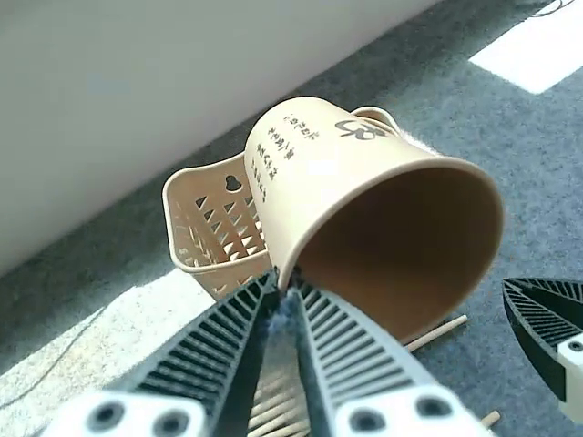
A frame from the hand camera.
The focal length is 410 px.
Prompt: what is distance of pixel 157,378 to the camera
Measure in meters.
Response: 0.087 m or so.

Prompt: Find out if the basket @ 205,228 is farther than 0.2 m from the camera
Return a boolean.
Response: true

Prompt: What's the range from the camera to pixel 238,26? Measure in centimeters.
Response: Looks like 42.7 cm.

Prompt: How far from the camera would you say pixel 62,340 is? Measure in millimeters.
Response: The camera is 386 mm from pixel 62,340.

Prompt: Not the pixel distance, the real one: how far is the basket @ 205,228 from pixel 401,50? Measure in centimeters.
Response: Roughly 38.7 cm in a straight line.

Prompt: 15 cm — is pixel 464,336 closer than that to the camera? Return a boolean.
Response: false

